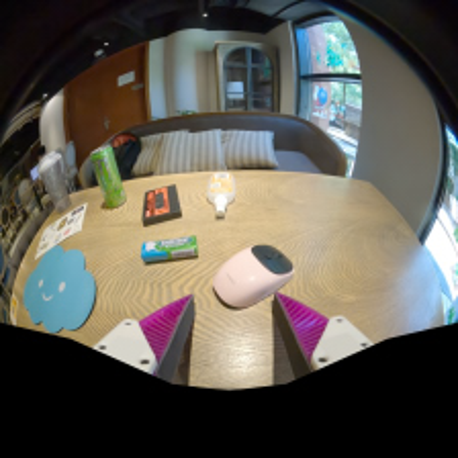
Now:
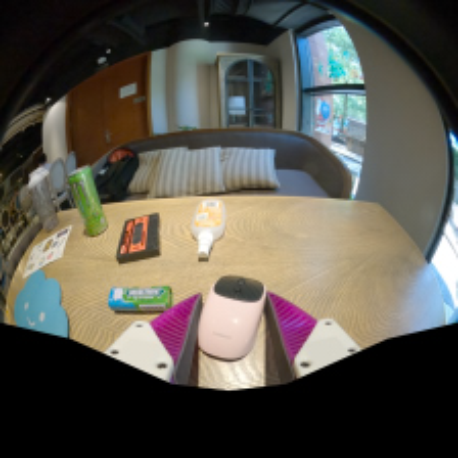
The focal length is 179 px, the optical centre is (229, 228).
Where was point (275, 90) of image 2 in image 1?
[272, 76]
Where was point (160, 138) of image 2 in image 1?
[161, 122]
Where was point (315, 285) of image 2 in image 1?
[311, 236]
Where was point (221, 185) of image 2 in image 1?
[223, 164]
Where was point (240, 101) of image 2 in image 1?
[238, 86]
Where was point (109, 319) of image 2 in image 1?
[139, 271]
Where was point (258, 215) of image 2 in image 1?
[262, 185]
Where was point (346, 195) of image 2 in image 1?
[341, 174]
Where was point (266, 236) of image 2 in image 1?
[270, 200]
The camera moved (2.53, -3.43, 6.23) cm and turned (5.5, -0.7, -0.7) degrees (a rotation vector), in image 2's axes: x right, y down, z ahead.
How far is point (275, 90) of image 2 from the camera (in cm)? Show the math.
In image 1: (272, 76)
Lens distortion: too large to triangulate
Estimated depth ~ 188.8 cm
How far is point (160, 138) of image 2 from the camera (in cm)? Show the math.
In image 1: (161, 122)
Lens distortion: too large to triangulate
Estimated depth ~ 126.4 cm
